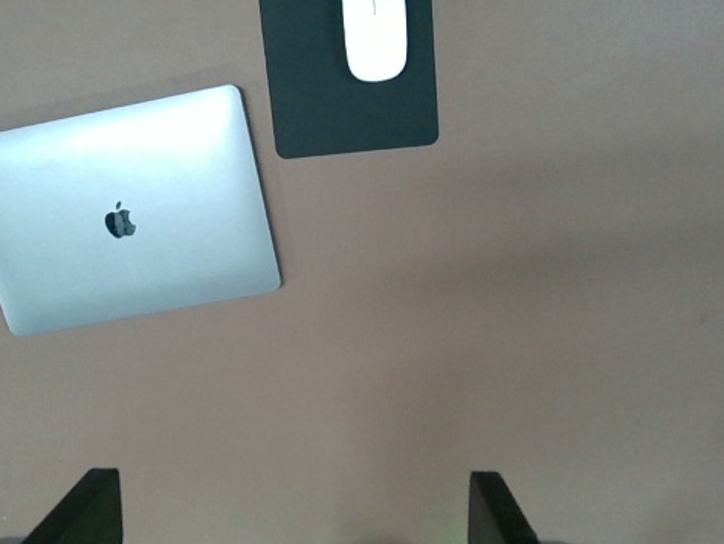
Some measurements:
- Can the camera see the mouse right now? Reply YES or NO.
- YES
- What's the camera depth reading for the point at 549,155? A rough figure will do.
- 611 millimetres
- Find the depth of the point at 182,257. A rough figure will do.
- 611 millimetres
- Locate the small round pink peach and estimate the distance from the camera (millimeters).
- not in frame
